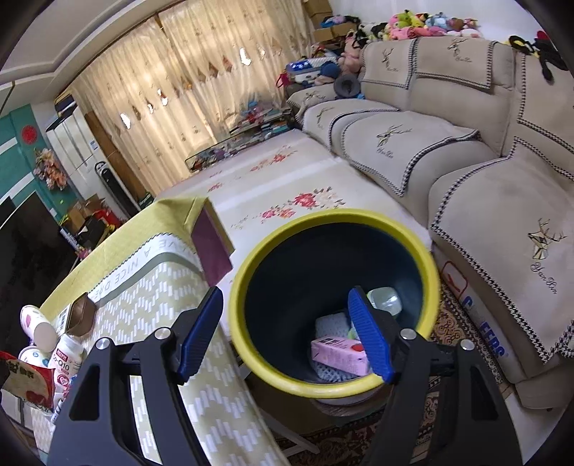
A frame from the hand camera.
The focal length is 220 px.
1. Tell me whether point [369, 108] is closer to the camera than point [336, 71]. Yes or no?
yes
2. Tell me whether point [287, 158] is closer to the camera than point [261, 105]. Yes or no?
yes
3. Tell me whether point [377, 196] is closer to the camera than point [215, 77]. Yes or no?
yes
